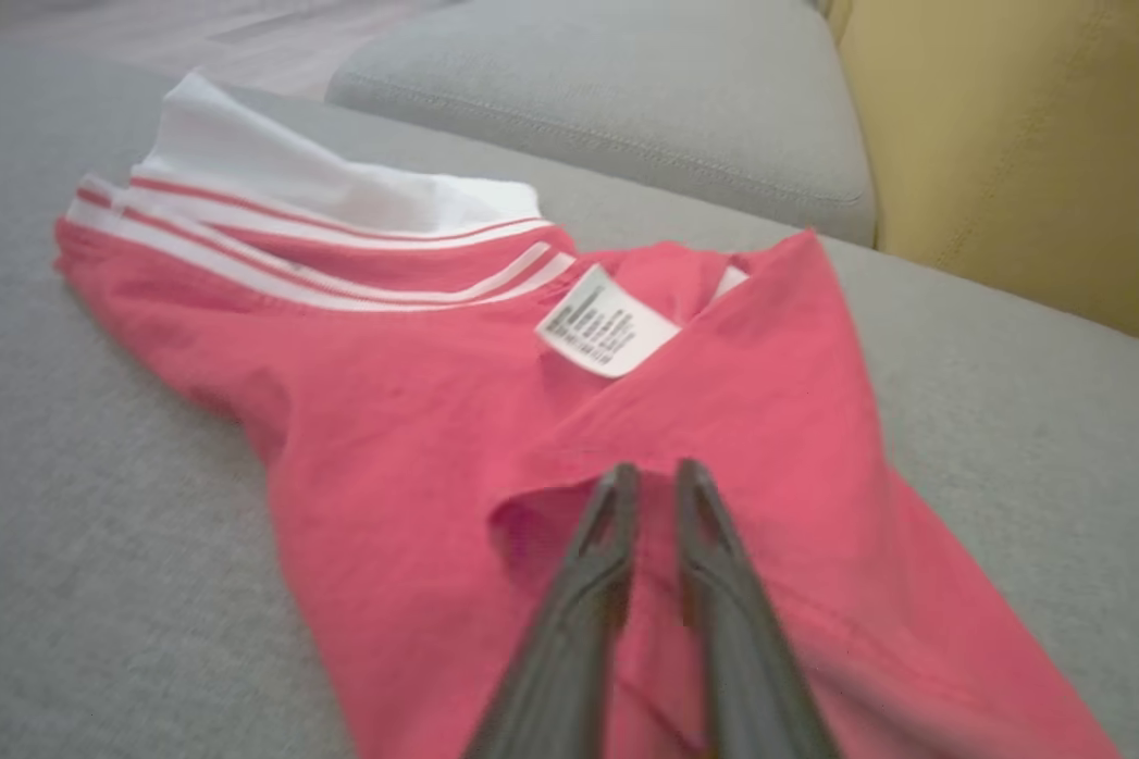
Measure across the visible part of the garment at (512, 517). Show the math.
Physical size ≈ 14.8 cm
Edges: (315, 638), (846, 314)
Size in pixels = √((846 - 315)² + (638 - 314)²) = 622 px
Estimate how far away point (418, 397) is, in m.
0.138
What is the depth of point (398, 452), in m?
0.127
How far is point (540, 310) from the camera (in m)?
0.185
